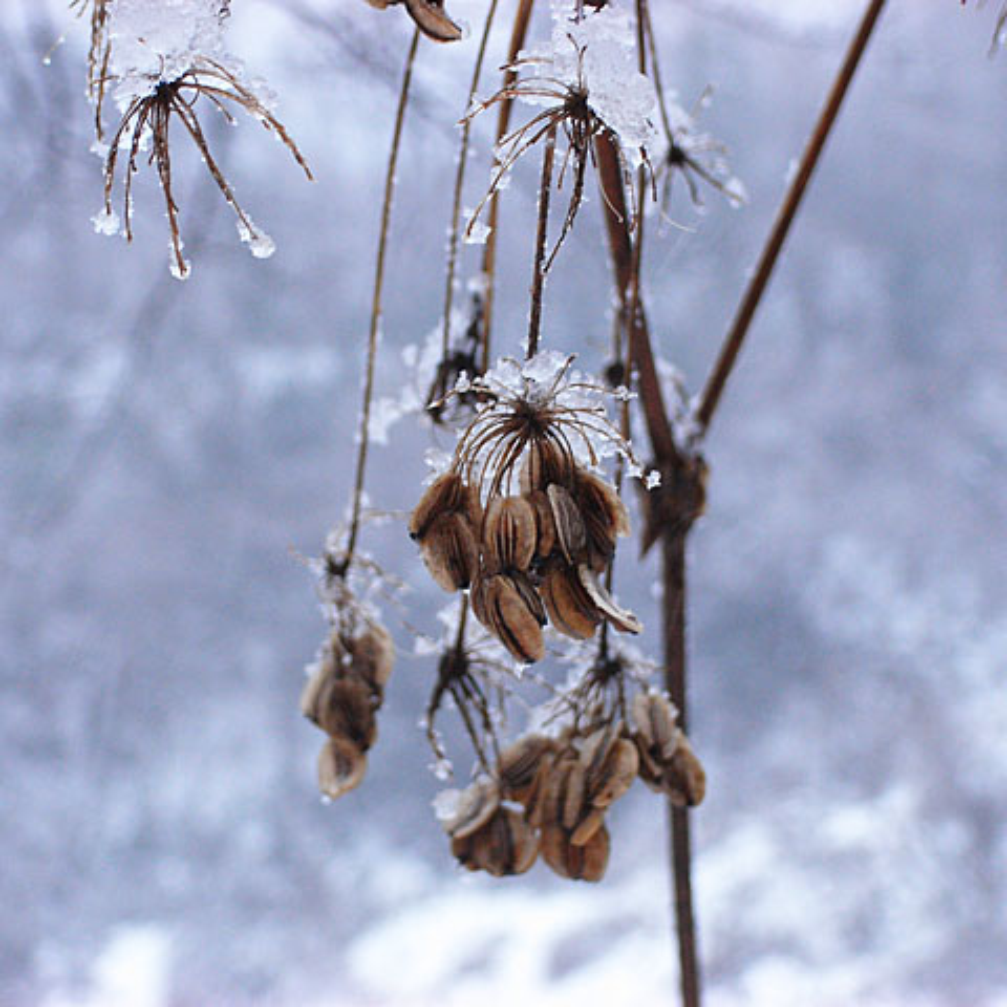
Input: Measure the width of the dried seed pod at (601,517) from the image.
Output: 0.2 inches.
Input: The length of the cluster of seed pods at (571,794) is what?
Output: 1.3 inches.
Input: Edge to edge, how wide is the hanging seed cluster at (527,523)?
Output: 1.1 inches.
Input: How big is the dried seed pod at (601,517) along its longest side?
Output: 0.4 inches.
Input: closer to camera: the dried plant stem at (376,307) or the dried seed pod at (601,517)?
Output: The dried seed pod.
